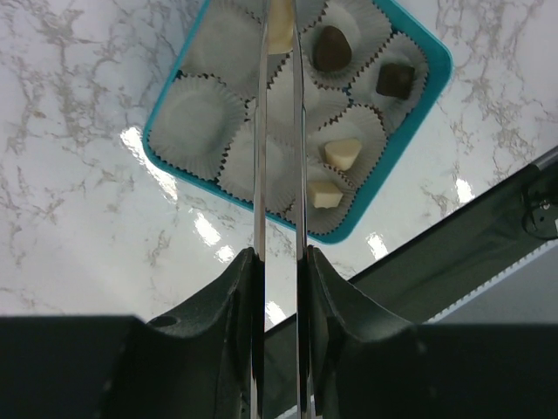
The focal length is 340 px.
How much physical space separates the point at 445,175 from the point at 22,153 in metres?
0.394

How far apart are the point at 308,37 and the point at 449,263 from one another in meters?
0.306

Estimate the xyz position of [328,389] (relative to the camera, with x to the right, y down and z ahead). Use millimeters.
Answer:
(10, 40, 75)

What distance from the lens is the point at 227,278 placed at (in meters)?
0.104

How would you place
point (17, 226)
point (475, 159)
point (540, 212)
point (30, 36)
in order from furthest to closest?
point (540, 212)
point (475, 159)
point (17, 226)
point (30, 36)

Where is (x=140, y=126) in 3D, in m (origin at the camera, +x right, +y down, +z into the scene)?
(-0.118, -0.070, 0.280)

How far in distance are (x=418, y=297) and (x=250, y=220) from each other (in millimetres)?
235

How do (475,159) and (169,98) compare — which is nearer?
(169,98)

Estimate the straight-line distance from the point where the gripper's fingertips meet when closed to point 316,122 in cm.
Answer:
16.9

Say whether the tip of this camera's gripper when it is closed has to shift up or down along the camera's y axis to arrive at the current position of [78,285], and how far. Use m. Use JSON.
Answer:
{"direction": "down", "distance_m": 0.051}

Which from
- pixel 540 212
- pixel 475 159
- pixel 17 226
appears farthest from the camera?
pixel 540 212

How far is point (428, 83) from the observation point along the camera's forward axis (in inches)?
11.37

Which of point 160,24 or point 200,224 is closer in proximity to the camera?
point 160,24

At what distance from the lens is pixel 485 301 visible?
45.2cm

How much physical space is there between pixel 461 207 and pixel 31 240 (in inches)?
17.28

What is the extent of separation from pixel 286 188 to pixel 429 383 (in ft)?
0.916

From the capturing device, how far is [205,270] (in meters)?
0.341

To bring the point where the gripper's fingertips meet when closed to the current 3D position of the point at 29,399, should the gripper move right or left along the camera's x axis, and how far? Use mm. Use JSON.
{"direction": "left", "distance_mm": 21}

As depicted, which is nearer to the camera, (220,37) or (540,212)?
(220,37)

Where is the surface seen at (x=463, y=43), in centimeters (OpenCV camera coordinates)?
(16.9, -15.8, 31.9)

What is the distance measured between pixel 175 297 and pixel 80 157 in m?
0.158

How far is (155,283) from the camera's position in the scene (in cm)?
33.4

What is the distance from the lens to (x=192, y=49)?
0.803ft

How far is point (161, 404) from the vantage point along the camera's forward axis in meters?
0.044

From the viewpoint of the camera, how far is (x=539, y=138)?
1.249 feet

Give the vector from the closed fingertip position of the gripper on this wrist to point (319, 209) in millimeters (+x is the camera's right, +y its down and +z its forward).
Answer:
(35, -19, 173)

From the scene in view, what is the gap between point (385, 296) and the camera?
15.98 inches
